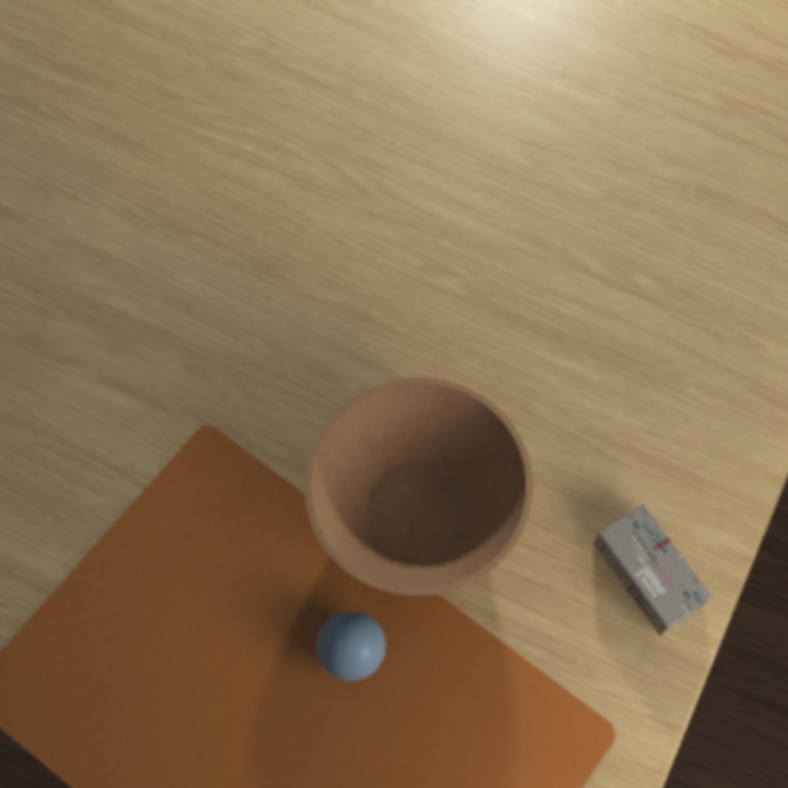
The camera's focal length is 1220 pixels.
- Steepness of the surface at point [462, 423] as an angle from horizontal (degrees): 62
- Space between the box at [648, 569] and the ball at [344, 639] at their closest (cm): 14
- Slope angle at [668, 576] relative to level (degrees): 0
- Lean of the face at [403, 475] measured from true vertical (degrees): 89
